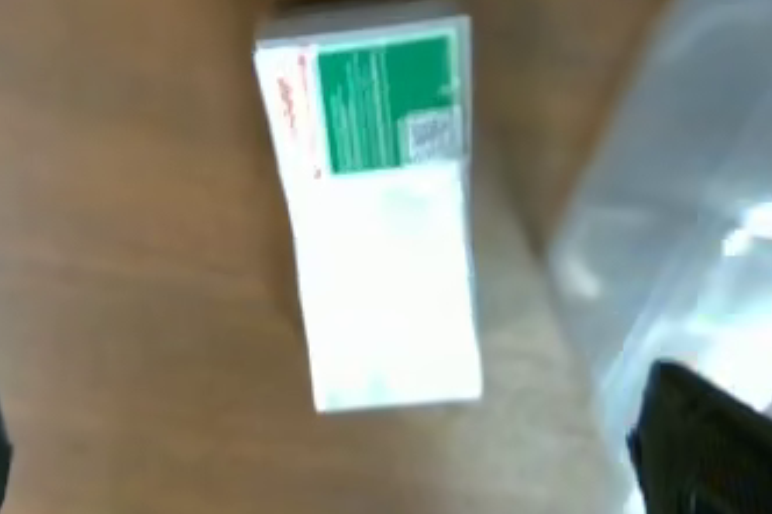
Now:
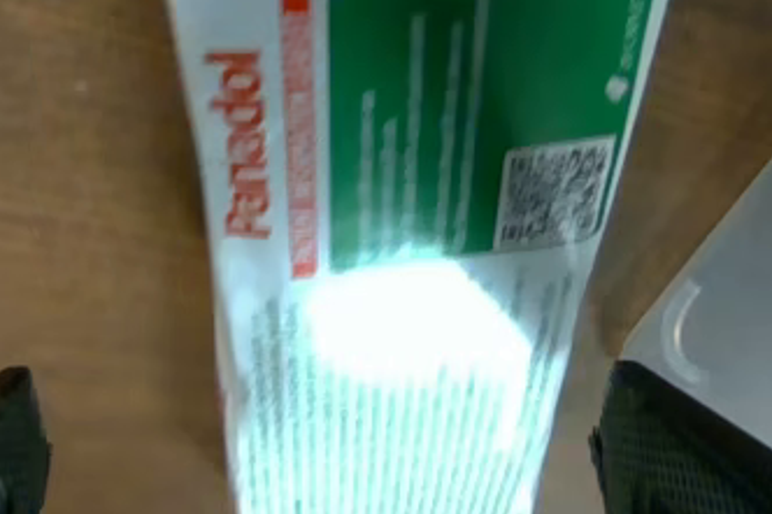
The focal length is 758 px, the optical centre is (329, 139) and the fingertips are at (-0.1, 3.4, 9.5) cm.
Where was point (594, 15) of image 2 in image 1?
[426, 58]
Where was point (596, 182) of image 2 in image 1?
[447, 132]
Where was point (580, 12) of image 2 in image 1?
[419, 57]
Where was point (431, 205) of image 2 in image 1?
[368, 144]
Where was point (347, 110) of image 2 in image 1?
[325, 102]
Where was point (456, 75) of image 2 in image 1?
[368, 86]
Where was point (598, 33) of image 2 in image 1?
[430, 65]
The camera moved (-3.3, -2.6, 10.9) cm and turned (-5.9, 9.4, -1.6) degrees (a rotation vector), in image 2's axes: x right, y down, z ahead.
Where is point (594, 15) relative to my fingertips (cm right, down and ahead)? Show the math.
Match in image 1: (426, 58)
Lens distortion: small
Corrected for the turn = (426, 58) rotated by (5.9, -9.4, 1.6) degrees = (305, -20)
Disparity in x = 305 - 594 = -289 px
Pixels from centre = 305 - 329 = -24 px
Depth = (focal length · move right - pixels from centre · move ahead) / disparity = (758 · (-3.3) - (-24) · 10.9) / (-289) = (-2501.4 - (-261.6)) / (-289) = -2239.8 / (-289) = 7.8 cm
Right of the camera = (x - centre x) · depth / focal length = (594 - 329) · 7.8 / 758 = 2.7 cm
Down from the camera = (y - centre y) · depth / focal length = (15 - 139) · 7.8 / 758 = -1.3 cm
From the fingertips = (right, down, depth) - fingertips = (2.7, -1.3, 7.8) - (-0.1, 3.4, 9.5) = (2.8, -4.7, -1.7) cm
Between the fingers? no
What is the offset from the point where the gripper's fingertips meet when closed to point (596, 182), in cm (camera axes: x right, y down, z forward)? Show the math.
Match in image 1: (447, 132)
Lens distortion: small
Corrected for the turn = (447, 132) rotated by (5.9, -9.4, 1.6) degrees = (323, 56)
Disparity in x = 323 - 596 = -273 px
Pixels from centre = 323 - 329 = -6 px
Depth = (focal length · move right - pixels from centre · move ahead) / disparity = (758 · (-3.3) - (-6) · 10.9) / (-273) = (-2501.4 - (-65.4)) / (-273) = -2436 / (-273) = 8.9 cm
Right of the camera = (x - centre x) · depth / focal length = (596 - 329) · 8.9 / 758 = 3.1 cm
Down from the camera = (y - centre y) · depth / focal length = (182 - 139) · 8.9 / 758 = 0.5 cm
From the fingertips = (right, down, depth) - fingertips = (3.1, 0.5, 8.9) - (-0.1, 3.4, 9.5) = (3.2, -2.9, -0.6) cm
Between the fingers? no
